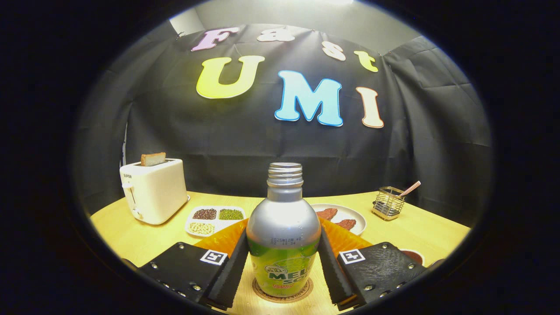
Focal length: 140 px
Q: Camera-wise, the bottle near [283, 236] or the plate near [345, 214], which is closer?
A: bottle
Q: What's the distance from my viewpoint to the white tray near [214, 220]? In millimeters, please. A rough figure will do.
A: 250
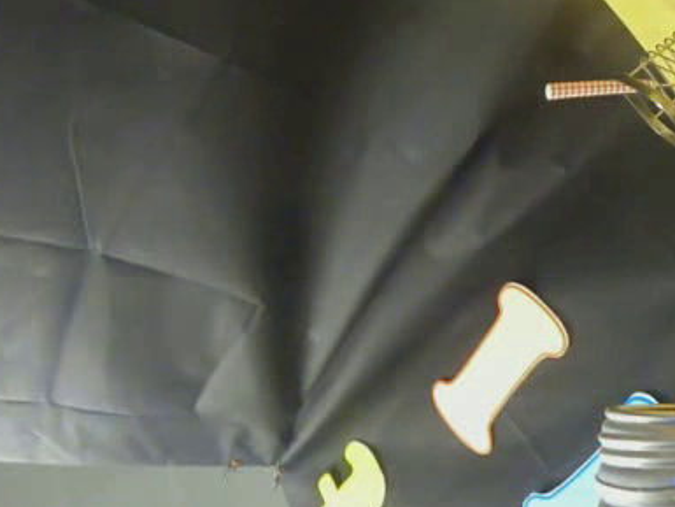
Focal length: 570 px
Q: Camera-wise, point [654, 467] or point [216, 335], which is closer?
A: point [654, 467]
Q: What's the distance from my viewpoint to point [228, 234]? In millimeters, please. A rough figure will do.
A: 969
